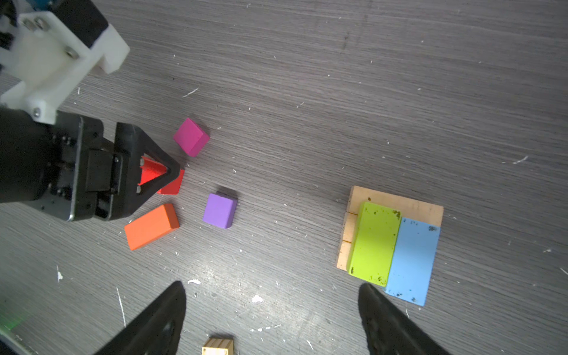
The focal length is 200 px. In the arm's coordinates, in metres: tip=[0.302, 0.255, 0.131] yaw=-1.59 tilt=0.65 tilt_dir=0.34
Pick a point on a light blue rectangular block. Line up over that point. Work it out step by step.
Light blue rectangular block: at (419, 234)
Going straight down, the gripper lands at: (300, 245)
Offset right in the picture ≈ 0.098 m
Offset up in the picture ≈ 0.017 m
Picture right, in the arm's axes = (cos(yaw), sin(yaw)) = (cos(-1.59), sin(-1.59)) = (-0.019, -1.000)
Picture up, in the arm's axes = (-sin(yaw), cos(yaw)) = (1.000, -0.019)
Move = offset right · picture right + offset up · picture up = 0.098 · (-0.019, -1.000) + 0.017 · (1.000, -0.019) = (0.015, -0.098) m
New position = tip + move = (0.302, 0.255) + (0.015, -0.098) = (0.317, 0.157) m
Length of the move = √(0.015² + (-0.098)²) = 0.099 m
Lined up already (within 0.02 m)? 0.099 ≥ 0.02, so no
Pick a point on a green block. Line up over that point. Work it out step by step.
Green block: at (369, 260)
Going straight down, the gripper lands at: (300, 245)
Offset right in the picture ≈ 0.060 m
Offset up in the picture ≈ -0.004 m
Picture right, in the arm's axes = (cos(yaw), sin(yaw)) = (cos(-1.59), sin(-1.59)) = (-0.019, -1.000)
Picture up, in the arm's axes = (-sin(yaw), cos(yaw)) = (1.000, -0.019)
Move = offset right · picture right + offset up · picture up = 0.060 · (-0.019, -1.000) + (-0.004) · (1.000, -0.019) = (-0.005, -0.060) m
New position = tip + move = (0.302, 0.255) + (-0.005, -0.060) = (0.297, 0.195) m
Length of the move = √((-0.005)² + (-0.060)²) = 0.060 m
Lined up already (within 0.02 m)? 0.060 ≥ 0.02, so no
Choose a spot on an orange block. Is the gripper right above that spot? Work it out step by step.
Orange block: at (158, 222)
Going straight down, the gripper lands at: (300, 245)
Offset right in the picture ≈ -0.159 m
Offset up in the picture ≈ 0.022 m
Picture right, in the arm's axes = (cos(yaw), sin(yaw)) = (cos(-1.59), sin(-1.59)) = (-0.019, -1.000)
Picture up, in the arm's axes = (-sin(yaw), cos(yaw)) = (1.000, -0.019)
Move = offset right · picture right + offset up · picture up = -0.159 · (-0.019, -1.000) + 0.022 · (1.000, -0.019) = (0.025, 0.159) m
New position = tip + move = (0.302, 0.255) + (0.025, 0.159) = (0.327, 0.414) m
Length of the move = √(0.025² + 0.159²) = 0.161 m
Lined up (within 0.02 m)? 0.161 ≥ 0.02, so no
